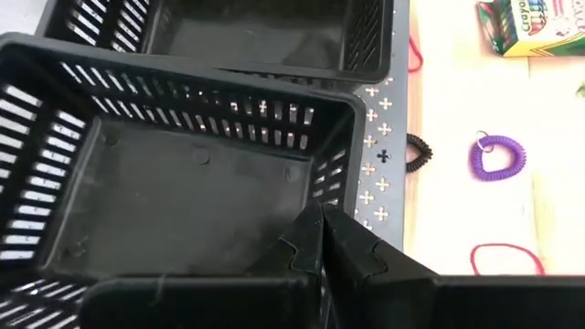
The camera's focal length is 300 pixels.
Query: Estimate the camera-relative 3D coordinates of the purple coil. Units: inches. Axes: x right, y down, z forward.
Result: 7.9, -1.0, 11.8
